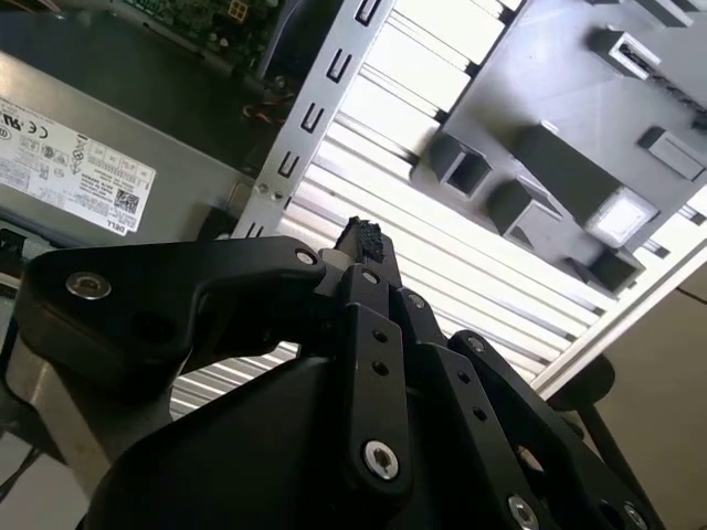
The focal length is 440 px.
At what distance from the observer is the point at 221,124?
0.767 feet

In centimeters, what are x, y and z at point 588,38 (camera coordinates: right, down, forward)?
(16.6, -15.9, 30.4)

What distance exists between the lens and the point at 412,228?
1.282ft

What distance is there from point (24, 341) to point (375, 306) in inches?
2.67

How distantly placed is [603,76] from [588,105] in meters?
0.021

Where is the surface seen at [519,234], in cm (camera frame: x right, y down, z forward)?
(14.2, -2.5, 37.0)

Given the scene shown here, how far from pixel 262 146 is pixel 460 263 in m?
0.239

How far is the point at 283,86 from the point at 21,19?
15.2 centimetres

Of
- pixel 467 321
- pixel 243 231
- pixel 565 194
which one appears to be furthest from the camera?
pixel 467 321

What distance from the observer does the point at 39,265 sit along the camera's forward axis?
0.069m

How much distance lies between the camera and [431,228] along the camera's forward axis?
39.1cm

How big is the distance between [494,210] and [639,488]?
137.6cm

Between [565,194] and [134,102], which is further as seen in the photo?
[565,194]

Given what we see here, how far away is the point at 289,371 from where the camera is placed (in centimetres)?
8.0

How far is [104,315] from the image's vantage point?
2.62 inches

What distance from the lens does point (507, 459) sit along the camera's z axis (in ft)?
0.240

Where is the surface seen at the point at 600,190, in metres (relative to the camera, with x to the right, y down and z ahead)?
(0.133, -0.039, 0.232)

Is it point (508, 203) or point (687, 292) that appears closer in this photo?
point (508, 203)

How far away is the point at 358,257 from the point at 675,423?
225.4cm

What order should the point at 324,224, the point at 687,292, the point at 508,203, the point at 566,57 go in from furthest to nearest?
1. the point at 687,292
2. the point at 324,224
3. the point at 508,203
4. the point at 566,57

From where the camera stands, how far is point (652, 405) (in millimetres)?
1750

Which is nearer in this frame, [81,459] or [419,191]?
[81,459]

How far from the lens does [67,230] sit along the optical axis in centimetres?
21.8
